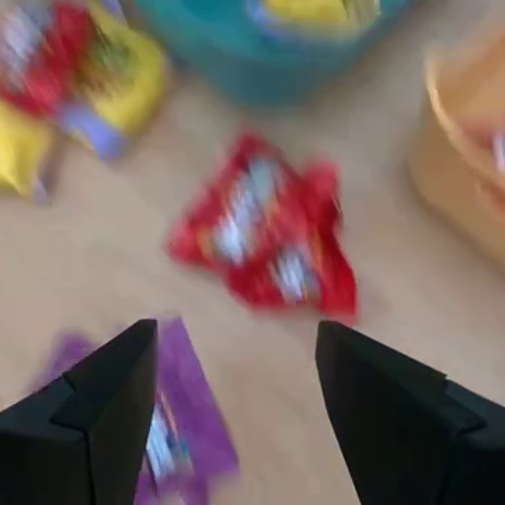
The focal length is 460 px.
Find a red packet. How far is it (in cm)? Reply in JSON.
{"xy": [268, 230], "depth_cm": 22.4}
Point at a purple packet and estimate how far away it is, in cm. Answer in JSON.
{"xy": [166, 429], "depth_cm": 22.2}
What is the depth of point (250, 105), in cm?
25.1
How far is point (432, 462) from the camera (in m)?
0.063
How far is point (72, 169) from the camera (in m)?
0.274
